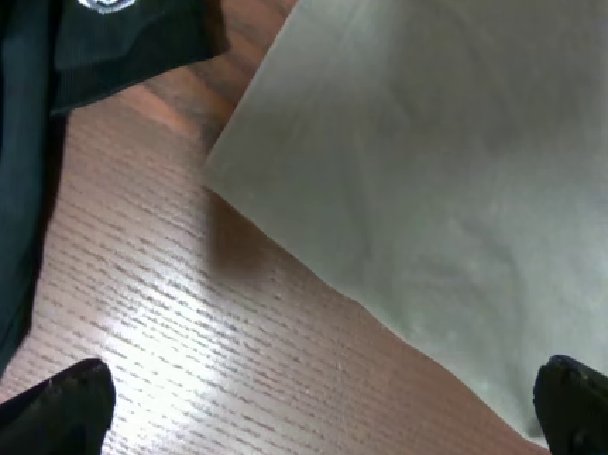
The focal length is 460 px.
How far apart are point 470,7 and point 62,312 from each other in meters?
0.17

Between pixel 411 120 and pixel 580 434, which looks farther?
pixel 411 120

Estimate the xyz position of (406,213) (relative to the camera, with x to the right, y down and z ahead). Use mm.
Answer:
(36, -5, 157)

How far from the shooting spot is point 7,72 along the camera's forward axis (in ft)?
0.44

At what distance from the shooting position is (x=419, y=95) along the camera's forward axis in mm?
152

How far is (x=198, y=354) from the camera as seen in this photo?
162 mm

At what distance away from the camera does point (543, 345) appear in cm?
16.5

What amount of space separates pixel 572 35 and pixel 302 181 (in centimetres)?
10.5

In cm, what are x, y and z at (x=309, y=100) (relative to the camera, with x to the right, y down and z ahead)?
(0.2, -4.2, 15.1)

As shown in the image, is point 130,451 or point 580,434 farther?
point 130,451

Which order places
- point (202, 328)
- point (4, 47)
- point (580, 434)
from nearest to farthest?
point (580, 434) → point (4, 47) → point (202, 328)

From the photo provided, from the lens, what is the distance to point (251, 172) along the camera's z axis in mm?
154

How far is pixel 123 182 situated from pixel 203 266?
1.50 inches

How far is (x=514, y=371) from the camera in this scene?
6.53 inches

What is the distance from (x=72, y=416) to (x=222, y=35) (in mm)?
116

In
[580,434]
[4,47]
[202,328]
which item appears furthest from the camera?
[202,328]

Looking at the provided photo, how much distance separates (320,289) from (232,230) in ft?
0.12

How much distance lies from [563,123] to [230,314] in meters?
0.13

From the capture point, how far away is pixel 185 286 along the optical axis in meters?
0.16

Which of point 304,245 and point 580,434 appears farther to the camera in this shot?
point 304,245

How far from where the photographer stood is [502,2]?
0.15 meters

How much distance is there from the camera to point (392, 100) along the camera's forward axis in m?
0.15

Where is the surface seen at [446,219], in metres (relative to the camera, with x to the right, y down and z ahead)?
(0.050, -0.003, 0.158)
